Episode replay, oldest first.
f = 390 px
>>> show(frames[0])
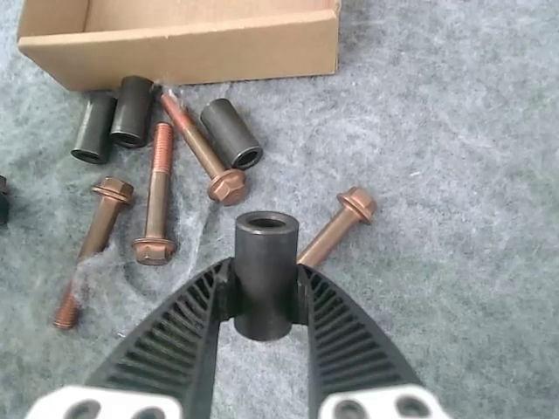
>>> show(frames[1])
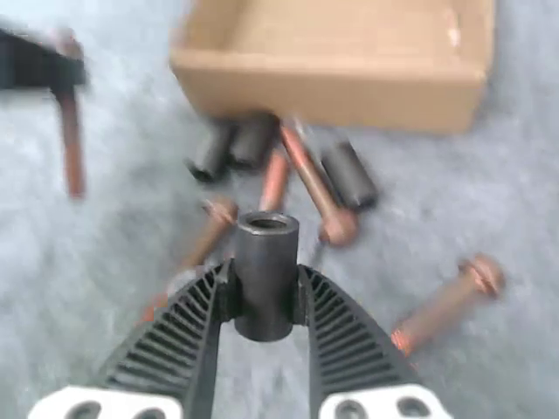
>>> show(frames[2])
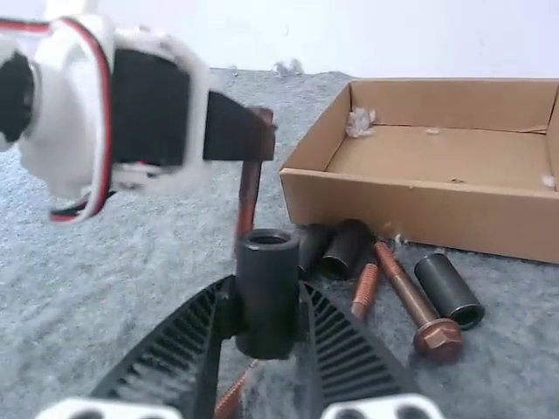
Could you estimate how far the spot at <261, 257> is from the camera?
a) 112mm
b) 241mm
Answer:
a
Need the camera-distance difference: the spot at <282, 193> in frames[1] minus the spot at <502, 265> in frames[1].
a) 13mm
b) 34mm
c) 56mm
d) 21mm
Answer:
b
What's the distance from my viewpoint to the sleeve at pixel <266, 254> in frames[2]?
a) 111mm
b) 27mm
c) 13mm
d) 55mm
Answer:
a
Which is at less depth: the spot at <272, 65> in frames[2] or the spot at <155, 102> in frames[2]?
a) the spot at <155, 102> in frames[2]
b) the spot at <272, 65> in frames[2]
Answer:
a
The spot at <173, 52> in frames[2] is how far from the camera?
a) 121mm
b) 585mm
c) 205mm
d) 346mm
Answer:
a
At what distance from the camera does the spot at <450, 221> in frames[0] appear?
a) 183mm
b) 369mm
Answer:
a
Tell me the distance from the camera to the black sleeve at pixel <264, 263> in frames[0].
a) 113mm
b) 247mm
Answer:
a
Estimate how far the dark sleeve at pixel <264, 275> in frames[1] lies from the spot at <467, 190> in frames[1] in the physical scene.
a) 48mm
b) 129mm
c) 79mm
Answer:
b
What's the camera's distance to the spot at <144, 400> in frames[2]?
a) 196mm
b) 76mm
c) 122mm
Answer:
b
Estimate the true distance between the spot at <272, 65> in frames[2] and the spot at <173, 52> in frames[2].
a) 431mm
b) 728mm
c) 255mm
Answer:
a
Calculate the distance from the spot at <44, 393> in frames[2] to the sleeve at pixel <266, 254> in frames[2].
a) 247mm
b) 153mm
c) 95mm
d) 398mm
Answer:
b
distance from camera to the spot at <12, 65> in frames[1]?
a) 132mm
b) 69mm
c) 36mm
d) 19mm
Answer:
a
